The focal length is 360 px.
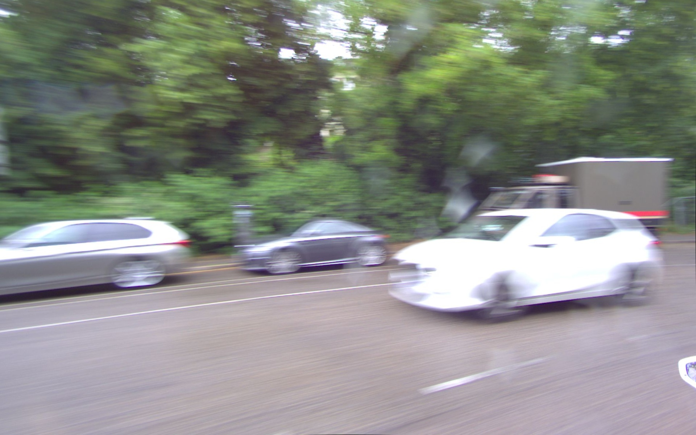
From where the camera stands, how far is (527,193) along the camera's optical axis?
1260 cm

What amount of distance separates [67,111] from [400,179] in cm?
1205

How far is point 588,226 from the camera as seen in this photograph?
5.76m

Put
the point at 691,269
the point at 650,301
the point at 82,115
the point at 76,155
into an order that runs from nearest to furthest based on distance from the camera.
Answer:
the point at 650,301 → the point at 691,269 → the point at 82,115 → the point at 76,155

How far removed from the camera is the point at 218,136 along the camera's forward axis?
45.4ft

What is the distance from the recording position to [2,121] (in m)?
10.2

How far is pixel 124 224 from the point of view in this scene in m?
7.41

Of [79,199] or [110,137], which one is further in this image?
[110,137]

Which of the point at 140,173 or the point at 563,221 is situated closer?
the point at 563,221

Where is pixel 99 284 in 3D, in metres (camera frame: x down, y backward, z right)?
(1.25, -7.21, -5.07)

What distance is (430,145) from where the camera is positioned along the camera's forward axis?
59.8ft

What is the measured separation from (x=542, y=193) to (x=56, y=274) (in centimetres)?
1299

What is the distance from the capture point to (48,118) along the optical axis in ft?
37.5

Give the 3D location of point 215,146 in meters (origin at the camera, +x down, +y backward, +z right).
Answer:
(-2.83, -14.34, -5.41)

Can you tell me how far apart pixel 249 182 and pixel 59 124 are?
20.5ft

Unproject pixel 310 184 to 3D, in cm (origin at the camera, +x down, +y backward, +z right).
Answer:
(-128, -1326, -150)

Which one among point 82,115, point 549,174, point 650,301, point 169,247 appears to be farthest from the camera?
point 82,115

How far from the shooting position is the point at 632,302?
19.3 ft

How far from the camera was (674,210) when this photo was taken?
54.5 feet

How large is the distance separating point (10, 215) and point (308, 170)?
867cm

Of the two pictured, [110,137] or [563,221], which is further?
[110,137]

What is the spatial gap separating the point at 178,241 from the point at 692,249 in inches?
600

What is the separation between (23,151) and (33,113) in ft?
4.55
